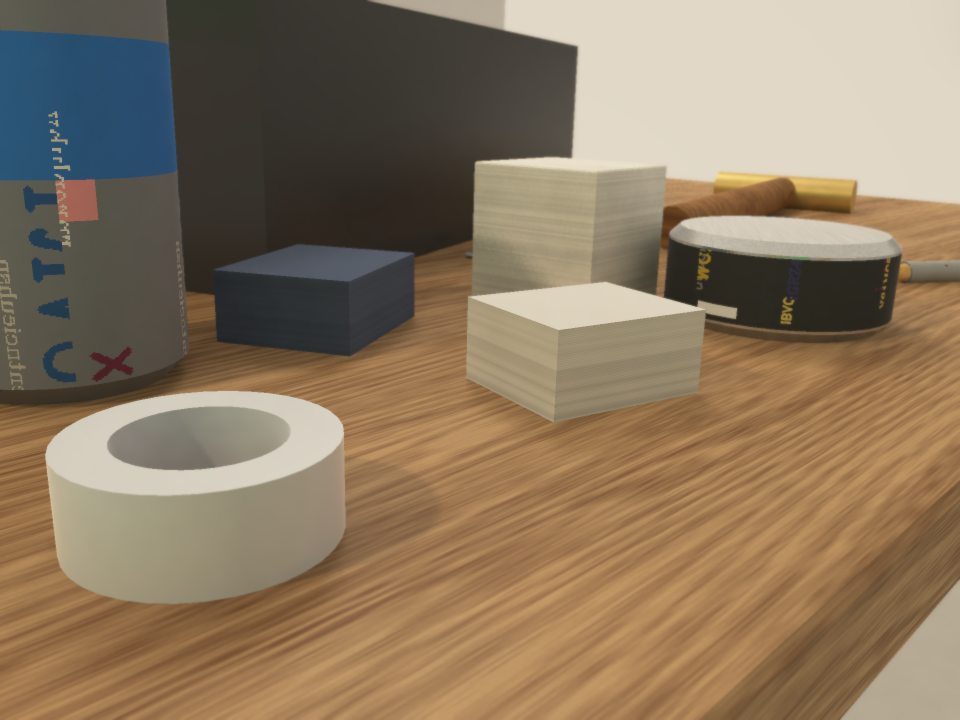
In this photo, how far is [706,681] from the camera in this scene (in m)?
0.127

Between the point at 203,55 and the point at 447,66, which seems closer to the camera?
the point at 203,55

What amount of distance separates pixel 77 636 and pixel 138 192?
12.9 centimetres

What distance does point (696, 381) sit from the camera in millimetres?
254

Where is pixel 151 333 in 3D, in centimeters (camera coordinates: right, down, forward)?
(-8.8, -0.7, 23.8)

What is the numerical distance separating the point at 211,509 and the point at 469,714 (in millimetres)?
52

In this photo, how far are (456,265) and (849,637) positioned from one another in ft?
1.024

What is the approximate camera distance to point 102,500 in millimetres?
139

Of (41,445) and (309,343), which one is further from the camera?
(309,343)

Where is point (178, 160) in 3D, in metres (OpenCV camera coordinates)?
(-0.120, -0.079, 0.353)

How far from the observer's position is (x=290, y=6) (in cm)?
33.9

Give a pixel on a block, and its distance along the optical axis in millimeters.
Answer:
[566, 224], 332 millimeters

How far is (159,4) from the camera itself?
229mm

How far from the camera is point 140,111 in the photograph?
0.224 m

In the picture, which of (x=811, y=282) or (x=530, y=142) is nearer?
(x=811, y=282)

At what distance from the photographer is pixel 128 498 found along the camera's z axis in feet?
0.452

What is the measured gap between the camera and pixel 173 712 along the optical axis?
118mm
